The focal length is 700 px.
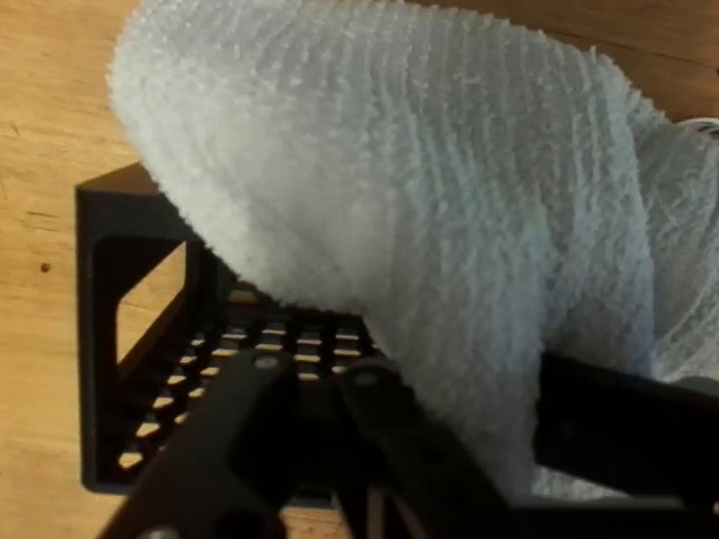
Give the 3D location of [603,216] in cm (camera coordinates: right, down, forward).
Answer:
(4.7, -1.0, 13.5)

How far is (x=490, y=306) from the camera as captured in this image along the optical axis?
127 millimetres

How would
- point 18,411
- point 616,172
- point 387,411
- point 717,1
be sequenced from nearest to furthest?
point 387,411 → point 616,172 → point 717,1 → point 18,411

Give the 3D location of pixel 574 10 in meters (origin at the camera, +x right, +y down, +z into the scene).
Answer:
(0.084, -0.101, 0.270)

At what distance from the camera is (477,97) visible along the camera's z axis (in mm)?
137

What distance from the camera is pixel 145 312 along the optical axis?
314mm

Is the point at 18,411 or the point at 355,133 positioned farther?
the point at 18,411

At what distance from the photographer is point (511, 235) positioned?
13.0 cm

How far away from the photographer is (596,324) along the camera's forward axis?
14.0 cm

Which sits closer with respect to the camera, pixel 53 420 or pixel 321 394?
pixel 321 394

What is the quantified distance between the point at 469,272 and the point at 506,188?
1.8 cm

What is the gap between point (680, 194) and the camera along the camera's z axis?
14.2 cm

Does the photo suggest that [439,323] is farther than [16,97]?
No

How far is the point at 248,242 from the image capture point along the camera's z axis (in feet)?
0.461

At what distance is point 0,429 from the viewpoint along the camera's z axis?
0.333m

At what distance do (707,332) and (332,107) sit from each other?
0.093 metres

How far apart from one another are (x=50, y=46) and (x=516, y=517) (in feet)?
0.874

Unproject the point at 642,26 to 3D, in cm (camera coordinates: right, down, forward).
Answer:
(11.1, -9.6, 27.2)

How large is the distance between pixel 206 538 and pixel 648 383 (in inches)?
3.16

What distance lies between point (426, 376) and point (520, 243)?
0.030 metres

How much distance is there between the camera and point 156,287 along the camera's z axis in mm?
310

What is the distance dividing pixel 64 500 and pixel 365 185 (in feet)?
0.954

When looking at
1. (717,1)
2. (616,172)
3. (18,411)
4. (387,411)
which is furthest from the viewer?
(18,411)
